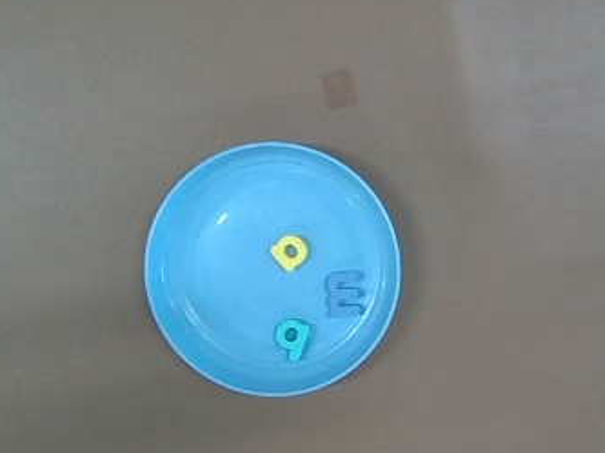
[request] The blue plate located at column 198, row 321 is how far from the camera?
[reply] It's roughly 561 mm from the lens.
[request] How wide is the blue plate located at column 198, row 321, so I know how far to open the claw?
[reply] Something like 198 mm.
